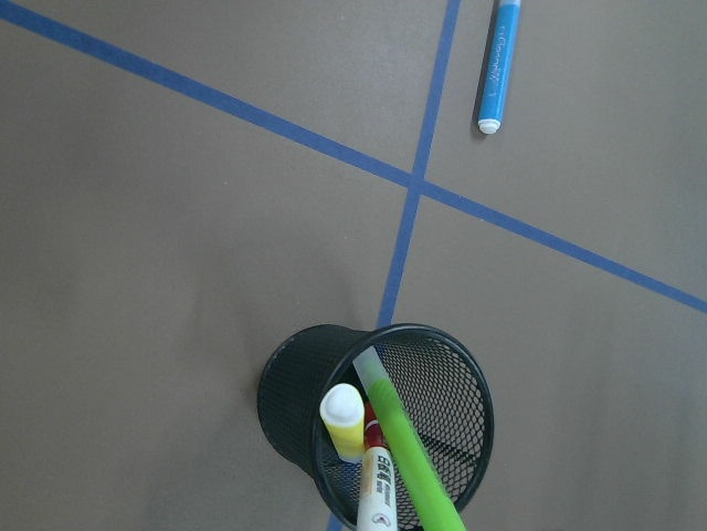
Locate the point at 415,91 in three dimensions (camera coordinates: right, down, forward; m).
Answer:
(0.042, -0.119, 0.347)

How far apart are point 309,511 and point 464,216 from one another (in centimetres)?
21.4

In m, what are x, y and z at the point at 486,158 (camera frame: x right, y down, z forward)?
(0.096, -0.078, 0.370)

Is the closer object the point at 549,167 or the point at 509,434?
the point at 509,434

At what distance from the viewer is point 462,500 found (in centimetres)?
23.2

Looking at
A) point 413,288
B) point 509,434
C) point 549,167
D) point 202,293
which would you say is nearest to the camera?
point 202,293

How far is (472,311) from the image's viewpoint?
0.356m

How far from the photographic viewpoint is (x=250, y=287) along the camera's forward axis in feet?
0.955

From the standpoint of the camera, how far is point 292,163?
0.306 m

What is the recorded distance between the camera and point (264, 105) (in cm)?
30.1

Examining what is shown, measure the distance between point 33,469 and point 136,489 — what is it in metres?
0.048

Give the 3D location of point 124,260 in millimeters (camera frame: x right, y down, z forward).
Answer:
(-118, -4, 264)

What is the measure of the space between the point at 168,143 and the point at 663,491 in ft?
1.528

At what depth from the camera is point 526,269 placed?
14.92 inches

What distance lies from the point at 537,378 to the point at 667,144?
0.840 ft

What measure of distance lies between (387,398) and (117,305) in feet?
0.473

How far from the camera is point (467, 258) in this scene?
35.7cm

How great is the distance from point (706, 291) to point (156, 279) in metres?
0.472

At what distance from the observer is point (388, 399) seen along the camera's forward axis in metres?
0.231

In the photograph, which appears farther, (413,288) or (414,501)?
(413,288)

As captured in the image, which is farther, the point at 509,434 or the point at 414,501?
the point at 509,434

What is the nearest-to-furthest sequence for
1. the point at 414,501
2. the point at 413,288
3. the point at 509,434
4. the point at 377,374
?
the point at 414,501
the point at 377,374
the point at 413,288
the point at 509,434

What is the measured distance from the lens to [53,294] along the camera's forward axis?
25.0cm
